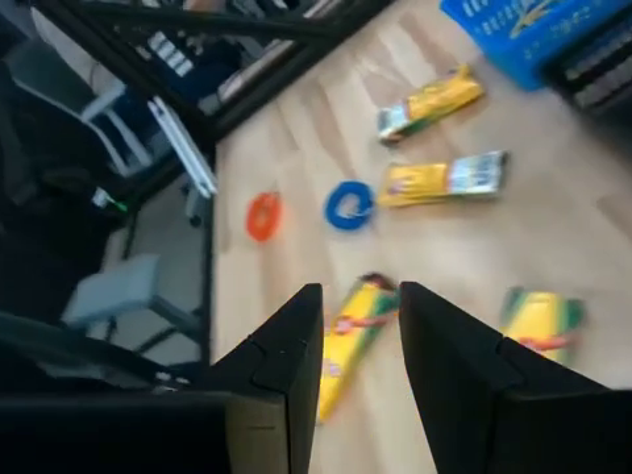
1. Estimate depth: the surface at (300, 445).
I'd estimate 74 millimetres.
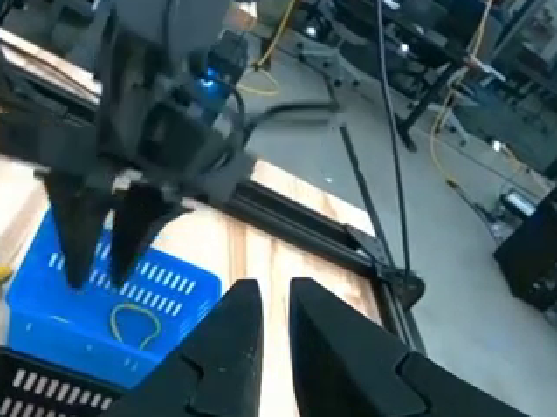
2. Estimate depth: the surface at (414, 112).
I'd estimate 4588 millimetres.
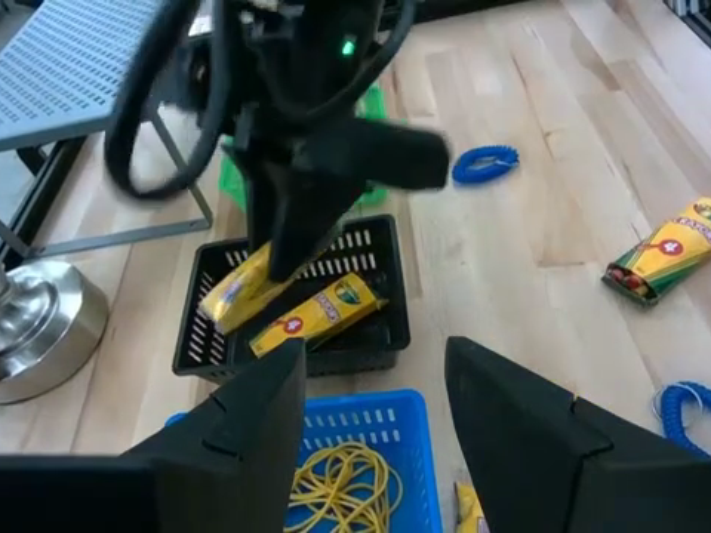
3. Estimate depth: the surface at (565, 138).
I'd estimate 452 millimetres.
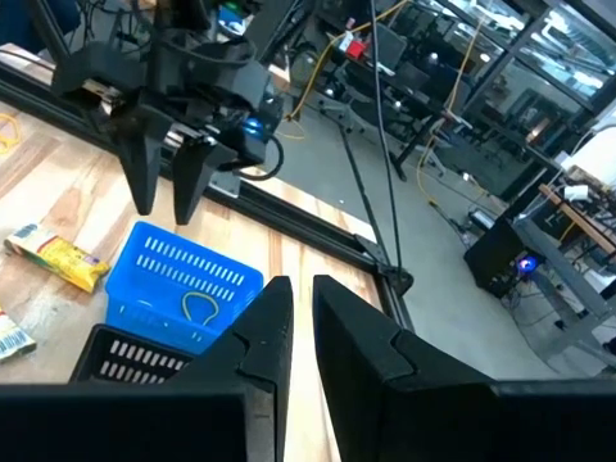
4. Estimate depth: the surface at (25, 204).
I'd estimate 430 millimetres.
